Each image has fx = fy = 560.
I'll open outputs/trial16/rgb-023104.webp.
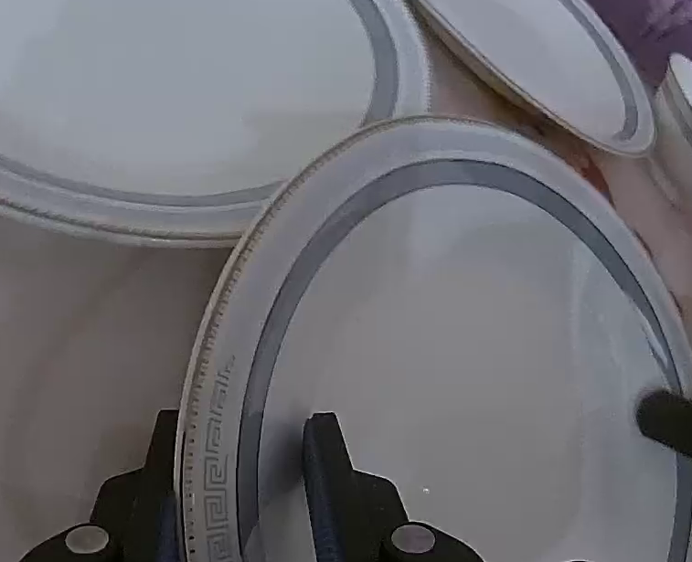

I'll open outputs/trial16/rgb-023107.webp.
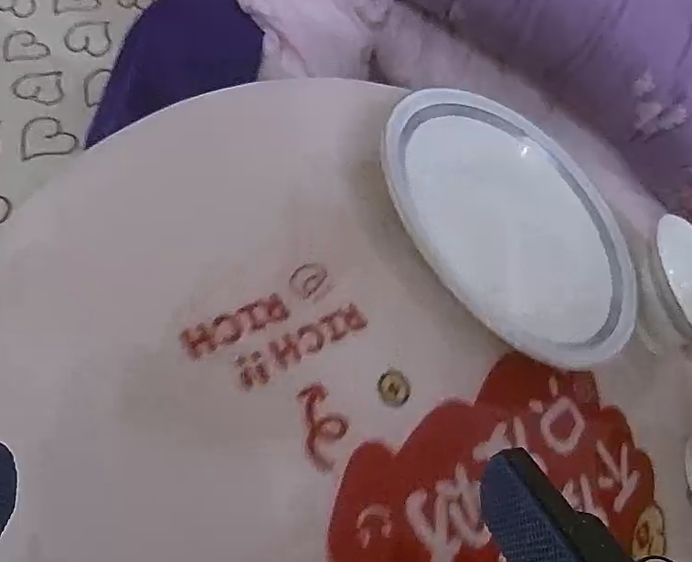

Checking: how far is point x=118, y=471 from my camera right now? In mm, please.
213 millimeters.
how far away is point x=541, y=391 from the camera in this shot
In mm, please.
336 millimeters.
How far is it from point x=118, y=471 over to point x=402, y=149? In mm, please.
271 millimeters.
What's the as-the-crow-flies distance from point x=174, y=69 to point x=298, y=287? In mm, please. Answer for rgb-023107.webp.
547 millimeters.
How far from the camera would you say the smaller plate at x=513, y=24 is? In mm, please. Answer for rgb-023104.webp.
321 millimeters.
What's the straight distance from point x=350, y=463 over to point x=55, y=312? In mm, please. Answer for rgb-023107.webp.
151 millimeters.
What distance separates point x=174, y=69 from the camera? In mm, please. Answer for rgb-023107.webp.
716 millimeters.
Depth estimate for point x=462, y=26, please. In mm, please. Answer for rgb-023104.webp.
284 millimeters.
